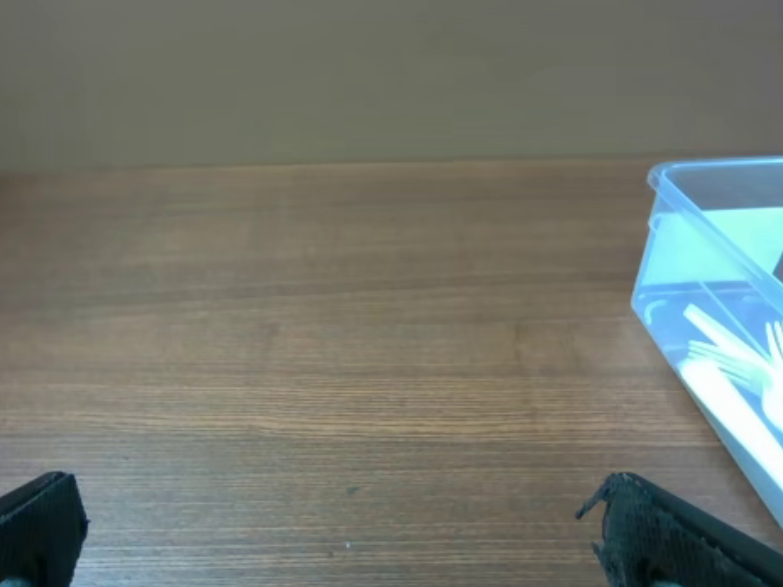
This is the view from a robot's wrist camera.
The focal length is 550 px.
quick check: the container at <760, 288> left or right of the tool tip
The side of the gripper that the container at <760, 288> is on is the right.
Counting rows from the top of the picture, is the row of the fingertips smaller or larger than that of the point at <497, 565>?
The row number is smaller for the fingertips.
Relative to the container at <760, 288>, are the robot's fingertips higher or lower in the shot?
In the shot, the robot's fingertips appear lower than the container at <760, 288>.
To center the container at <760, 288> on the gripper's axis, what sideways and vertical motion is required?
To center the container at <760, 288> on the tool axis, the gripper moves 19.0 cm to the right and 3.0 cm down.
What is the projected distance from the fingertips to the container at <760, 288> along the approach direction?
The along-axis distance from the fingertips to the container at <760, 288> works out to 15.6 cm.
